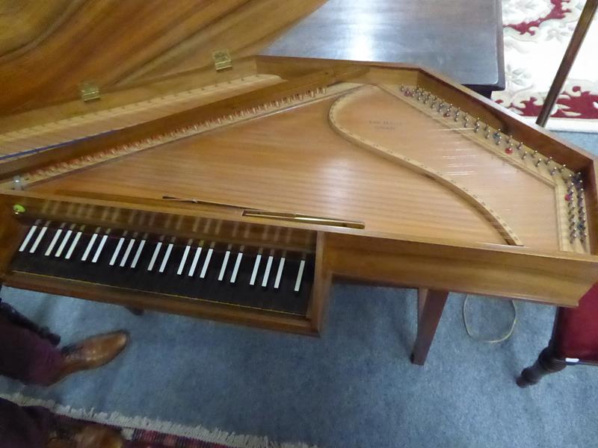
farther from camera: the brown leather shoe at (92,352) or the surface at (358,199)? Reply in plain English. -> My answer is the brown leather shoe at (92,352).
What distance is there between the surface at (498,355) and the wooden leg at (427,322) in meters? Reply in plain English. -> Approximately 0.37 m.
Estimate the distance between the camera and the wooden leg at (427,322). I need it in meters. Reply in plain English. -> Roughly 1.77 m from the viewpoint.
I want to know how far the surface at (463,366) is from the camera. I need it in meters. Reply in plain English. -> About 1.98 m from the camera.
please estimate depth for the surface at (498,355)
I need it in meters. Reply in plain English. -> The surface at (498,355) sits about 1.99 m away.
